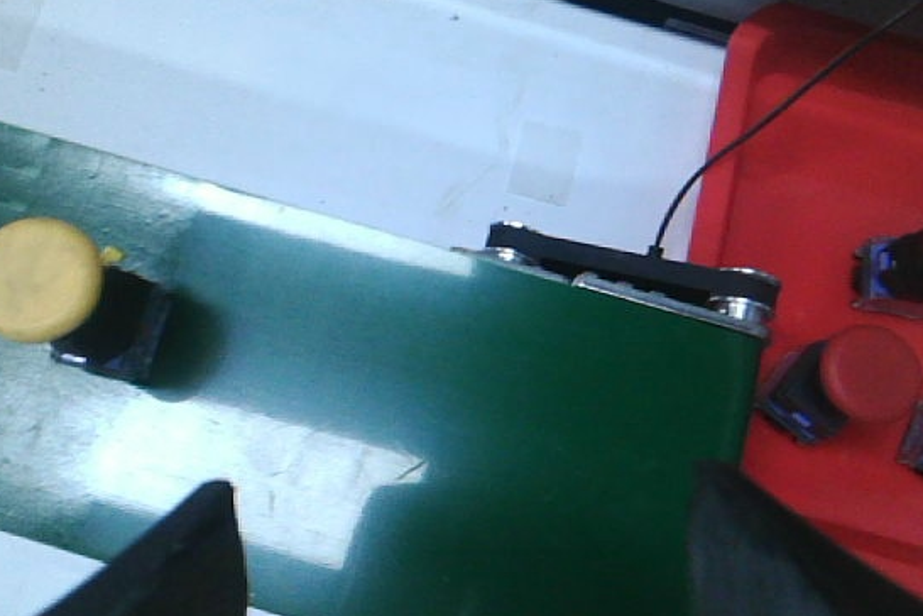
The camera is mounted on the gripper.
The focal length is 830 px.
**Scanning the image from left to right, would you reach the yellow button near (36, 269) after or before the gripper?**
Before.

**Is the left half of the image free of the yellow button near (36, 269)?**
No.

